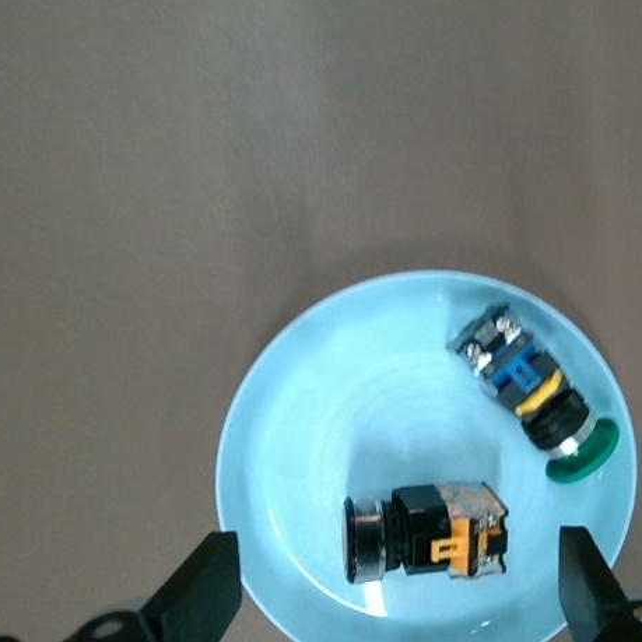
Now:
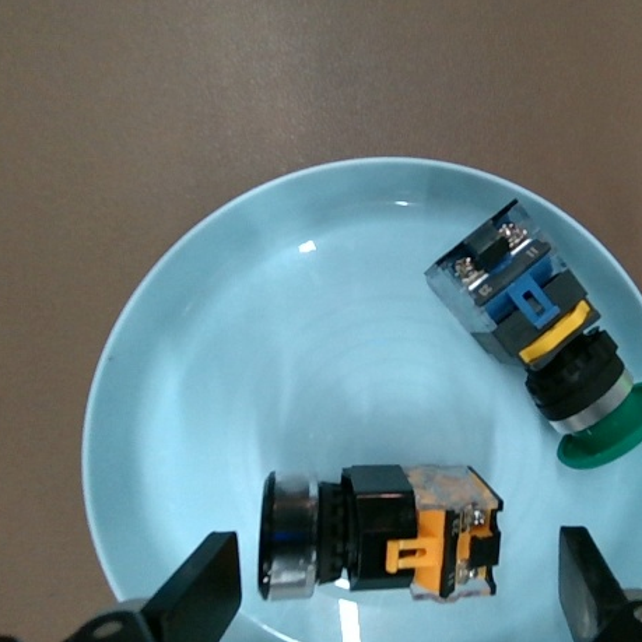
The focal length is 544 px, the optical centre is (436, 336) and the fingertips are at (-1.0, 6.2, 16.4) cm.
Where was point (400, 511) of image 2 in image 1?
[439, 520]
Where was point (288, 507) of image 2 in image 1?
[364, 521]
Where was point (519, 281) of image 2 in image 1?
[513, 361]
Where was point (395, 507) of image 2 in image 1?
[435, 518]
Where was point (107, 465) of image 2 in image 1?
[229, 495]
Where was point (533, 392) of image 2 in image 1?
[526, 430]
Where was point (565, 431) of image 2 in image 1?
[550, 457]
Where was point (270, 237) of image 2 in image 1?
[335, 327]
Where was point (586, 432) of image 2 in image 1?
[565, 458]
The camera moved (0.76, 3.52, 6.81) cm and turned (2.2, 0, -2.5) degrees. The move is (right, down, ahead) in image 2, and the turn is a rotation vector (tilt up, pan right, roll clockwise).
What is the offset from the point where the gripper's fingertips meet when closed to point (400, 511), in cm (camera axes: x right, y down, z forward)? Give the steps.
Match in image 1: (439, 520)
Lens distortion: small
Corrected for the turn = (439, 520) rotated by (-2.2, 0, 2.5) degrees = (430, 544)
Disparity in y = 544 - 511 = 33 px
Pixels from centre = 544 - 336 = 208 px
Depth = (focal length · move down - pixels from centre · move ahead) / disparity = (544 · 3.52 - 208 · 6.81) / 33 = (1914.88 - 1416.48) / 33 = 498.4 / 33 = 15.1 cm
Right of the camera = (x - centre x) · depth / focal length = (400 - 436) · 15.1 / 544 = -1.0 cm
Down from the camera = (y - centre y) · depth / focal length = (511 - 336) · 15.1 / 544 = 4.9 cm
Offset = (right, down, depth) - fingertips = (-1.0, 4.9, 15.1) - (-1.0, 6.2, 16.4) = (0.0, -1.3, -1.3) cm
Would closing now pinch that exact spot? maybe
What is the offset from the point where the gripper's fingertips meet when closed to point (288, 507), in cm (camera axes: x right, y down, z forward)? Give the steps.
Match in image 1: (364, 521)
Lens distortion: small
Corrected for the turn = (364, 521) rotated by (-2.2, 0, 2.5) degrees = (354, 541)
Disparity in x = 354 - 288 = 66 px
Pixels from centre = 354 - 436 = -82 px
Depth = (focal length · move right - pixels from centre · move ahead) / disparity = (544 · 0.76 - (-82) · 6.81) / 66 = (413.44 - (-558.42)) / 66 = 971.86 / 66 = 14.7 cm
Right of the camera = (x - centre x) · depth / focal length = (288 - 436) · 14.7 / 544 = -4.0 cm
Down from the camera = (y - centre y) · depth / focal length = (507 - 336) · 14.7 / 544 = 4.6 cm
Offset = (right, down, depth) - fingertips = (-4.0, 4.6, 14.7) - (-1.0, 6.2, 16.4) = (-3.0, -1.6, -1.7) cm
Would closing now pinch that exact spot? maybe
